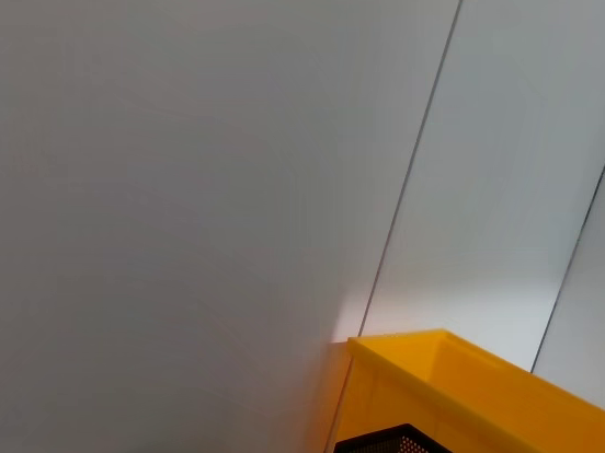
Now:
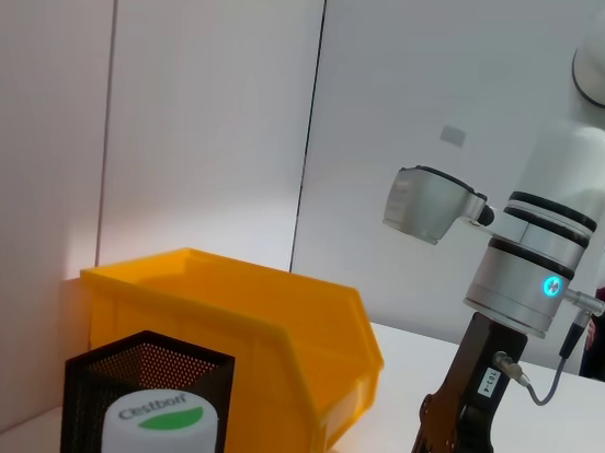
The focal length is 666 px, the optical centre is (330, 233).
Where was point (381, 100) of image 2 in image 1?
out of view
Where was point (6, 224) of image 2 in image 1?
[297, 284]
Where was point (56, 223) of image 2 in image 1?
[336, 288]
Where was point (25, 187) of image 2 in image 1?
[320, 252]
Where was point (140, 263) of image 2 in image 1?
[401, 339]
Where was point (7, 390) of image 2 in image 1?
[262, 438]
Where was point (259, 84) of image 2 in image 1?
[545, 171]
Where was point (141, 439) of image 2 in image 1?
out of view
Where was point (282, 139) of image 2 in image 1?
[555, 229]
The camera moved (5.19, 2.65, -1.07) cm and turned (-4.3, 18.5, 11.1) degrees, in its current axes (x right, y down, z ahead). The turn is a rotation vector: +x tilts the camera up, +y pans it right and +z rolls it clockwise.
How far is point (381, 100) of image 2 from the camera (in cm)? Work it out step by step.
Match in image 1: out of view, so can't triangulate
Depth ≈ 88.0 cm
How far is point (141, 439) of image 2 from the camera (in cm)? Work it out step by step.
Match in image 1: out of view, so can't triangulate
Depth ≈ 18.2 cm
